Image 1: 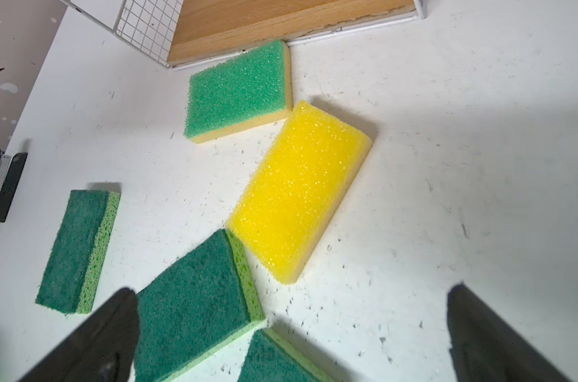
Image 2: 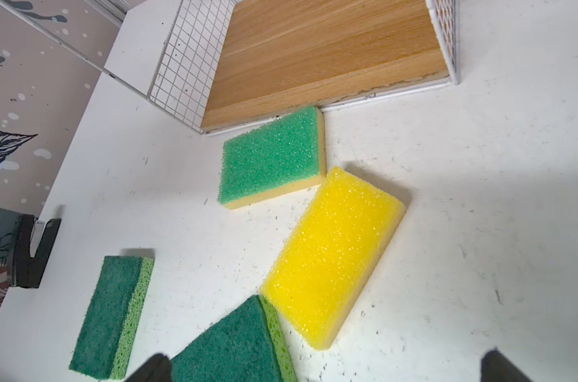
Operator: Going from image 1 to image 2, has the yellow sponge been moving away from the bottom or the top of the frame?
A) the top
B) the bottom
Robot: A) the top
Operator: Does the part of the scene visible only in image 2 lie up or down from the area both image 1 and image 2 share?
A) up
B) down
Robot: A) up
